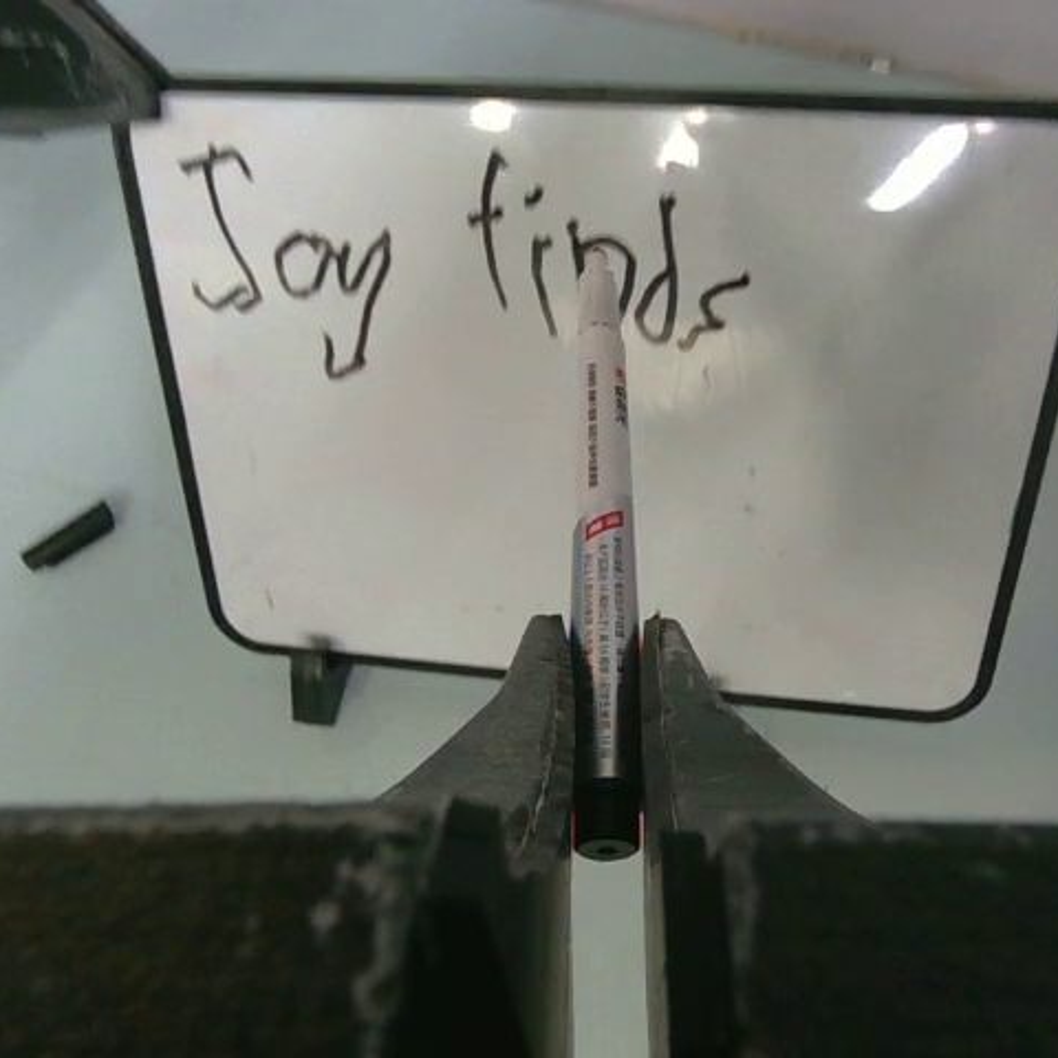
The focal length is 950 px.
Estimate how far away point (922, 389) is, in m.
0.308
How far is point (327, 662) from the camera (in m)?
0.373
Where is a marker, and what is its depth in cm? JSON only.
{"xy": [600, 666], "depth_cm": 11.7}
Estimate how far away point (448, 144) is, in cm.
29.7
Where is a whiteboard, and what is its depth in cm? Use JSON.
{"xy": [854, 236], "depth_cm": 29.3}
